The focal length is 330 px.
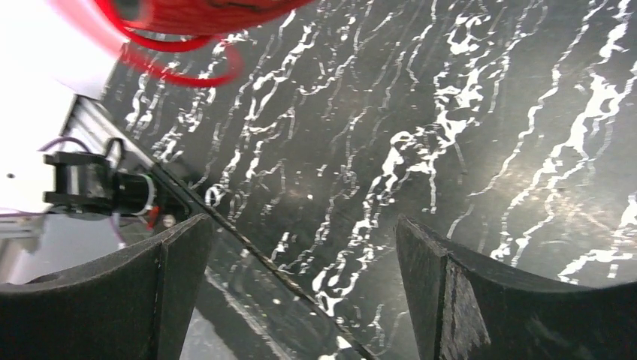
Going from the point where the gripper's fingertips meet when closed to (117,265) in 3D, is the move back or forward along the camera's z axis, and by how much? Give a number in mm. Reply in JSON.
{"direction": "back", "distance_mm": 64}

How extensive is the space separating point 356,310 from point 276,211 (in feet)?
0.49

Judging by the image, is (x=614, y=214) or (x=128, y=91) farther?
(x=128, y=91)

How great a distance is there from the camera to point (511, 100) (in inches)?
11.90

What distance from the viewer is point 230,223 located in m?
0.44

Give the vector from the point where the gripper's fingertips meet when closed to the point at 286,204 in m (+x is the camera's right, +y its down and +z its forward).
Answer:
(-0.032, 0.008, 0.254)

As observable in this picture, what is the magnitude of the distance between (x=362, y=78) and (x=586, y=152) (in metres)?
0.23

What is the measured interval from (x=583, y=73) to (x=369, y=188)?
216 mm

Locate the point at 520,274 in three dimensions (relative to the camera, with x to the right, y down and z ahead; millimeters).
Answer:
(52, 23, 83)

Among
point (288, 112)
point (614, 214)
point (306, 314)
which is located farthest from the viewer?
point (288, 112)

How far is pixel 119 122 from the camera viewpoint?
1.941 ft

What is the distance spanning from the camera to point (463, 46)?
32.8cm

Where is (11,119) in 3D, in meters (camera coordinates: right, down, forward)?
(-0.571, -0.119, 0.598)

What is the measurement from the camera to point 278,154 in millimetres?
418

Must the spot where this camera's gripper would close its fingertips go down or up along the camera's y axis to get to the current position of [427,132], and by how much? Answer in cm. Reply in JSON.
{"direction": "up", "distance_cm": 7.0}

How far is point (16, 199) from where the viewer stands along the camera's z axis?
0.36 meters

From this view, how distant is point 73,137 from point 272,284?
0.55 meters

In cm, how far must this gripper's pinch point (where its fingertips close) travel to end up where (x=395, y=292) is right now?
22.2

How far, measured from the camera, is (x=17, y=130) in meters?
0.62

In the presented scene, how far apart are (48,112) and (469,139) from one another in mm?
761

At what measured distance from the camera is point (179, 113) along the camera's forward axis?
0.52 metres

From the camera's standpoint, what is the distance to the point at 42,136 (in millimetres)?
653

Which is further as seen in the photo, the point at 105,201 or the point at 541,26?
the point at 105,201

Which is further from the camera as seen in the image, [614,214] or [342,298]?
[342,298]

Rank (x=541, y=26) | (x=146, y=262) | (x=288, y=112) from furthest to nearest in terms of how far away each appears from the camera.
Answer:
1. (x=288, y=112)
2. (x=541, y=26)
3. (x=146, y=262)

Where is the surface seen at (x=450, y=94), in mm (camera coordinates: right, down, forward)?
(133, -91, 329)

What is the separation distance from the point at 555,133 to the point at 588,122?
0.02m
